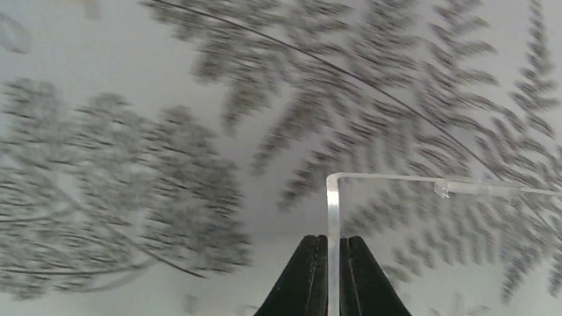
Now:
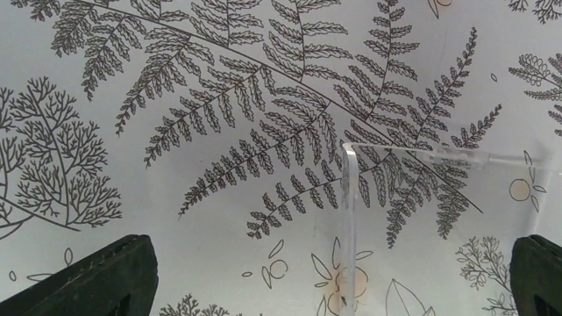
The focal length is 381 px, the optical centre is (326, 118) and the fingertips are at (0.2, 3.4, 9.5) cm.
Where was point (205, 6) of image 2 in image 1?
[361, 41]
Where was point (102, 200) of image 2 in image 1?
[232, 246]
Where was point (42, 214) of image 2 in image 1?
[166, 258]
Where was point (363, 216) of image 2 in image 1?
[484, 272]
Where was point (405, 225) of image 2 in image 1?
[522, 283]
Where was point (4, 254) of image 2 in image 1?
[122, 300]
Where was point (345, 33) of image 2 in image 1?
[494, 84]
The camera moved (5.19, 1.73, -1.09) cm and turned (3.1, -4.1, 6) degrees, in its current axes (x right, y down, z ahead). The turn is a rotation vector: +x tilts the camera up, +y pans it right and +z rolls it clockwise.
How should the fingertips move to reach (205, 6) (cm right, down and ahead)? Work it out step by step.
Same point in image 1: (361, 41)
Lens distortion: small
Without the rotation = (361, 41) rotated by (-3.1, 4.1, -6) degrees = (381, 57)
Shift in x = 381 - 205 = 176 px
Pixels from centre = 381 - 326 = 55 px
Depth = (focal length * move right - pixels from centre * move ahead) / shift = (381 * 5.19 - 55 * (-1.09)) / 176 = (1977.39 - (-59.95)) / 176 = 2037.34 / 176 = 11.6 cm
Right of the camera = (x - centre x) * depth / focal length = (205 - 326) * 11.6 / 381 = -3.7 cm
Down from the camera = (y - centre y) * depth / focal length = (6 - 118) * 11.6 / 381 = -3.4 cm
From the fingertips = (right, down, depth) - fingertips = (-3.7, -3.4, 11.6) - (0.2, 3.4, 9.5) = (-3.9, -6.8, 2.1) cm
If I closed now, would that point be between the fingertips? no
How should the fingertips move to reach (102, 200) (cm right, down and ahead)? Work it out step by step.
Same point in image 1: (232, 246)
Lens distortion: small
Without the rotation = (232, 246) rotated by (-3.1, 4.1, -6) degrees = (274, 275)
Shift in x = 274 - 102 = 172 px
Pixels from centre = 274 - 326 = -52 px
Depth = (focal length * move right - pixels from centre * move ahead) / shift = (381 * 5.19 - (-52) * (-1.09)) / 172 = (1977.39 - 56.68) / 172 = 1920.71 / 172 = 11.2 cm
Right of the camera = (x - centre x) * depth / focal length = (102 - 326) * 11.2 / 381 = -6.6 cm
Down from the camera = (y - centre y) * depth / focal length = (200 - 118) * 11.2 / 381 = 2.4 cm
From the fingertips = (right, down, depth) - fingertips = (-6.6, 2.4, 11.2) - (0.2, 3.4, 9.5) = (-6.8, -1.0, 1.7) cm
If I closed now, would that point be between the fingertips? no
